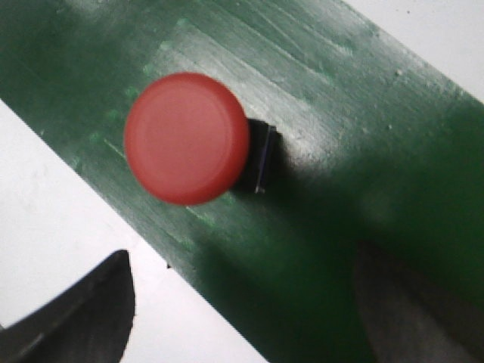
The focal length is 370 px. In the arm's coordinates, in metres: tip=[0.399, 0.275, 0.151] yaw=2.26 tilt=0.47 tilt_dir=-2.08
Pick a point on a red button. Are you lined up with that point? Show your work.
Red button: pixel (187, 128)
Going straight down, the gripper lands at: (271, 249)
Offset right in the image: about -0.011 m
Offset up in the image: about 0.042 m
Image right, in the arm's axes = (cos(yaw), sin(yaw)) = (cos(2.26), sin(2.26)) = (-0.636, 0.772)
Image up, in the arm's axes = (-sin(yaw), cos(yaw)) = (-0.772, -0.636)
Move = offset right * image right + offset up * image up = -0.011 * (-0.636, 0.772) + 0.042 * (-0.772, -0.636) = (-0.025, -0.035) m
Target = tip + move = (0.399, 0.275) + (-0.025, -0.035) = (0.374, 0.240) m
Length of the move = sqrt((-0.025)^2 + (-0.035)^2) = 0.043 m
Lined up (within 0.02 m)? 0.043 >= 0.02, so no
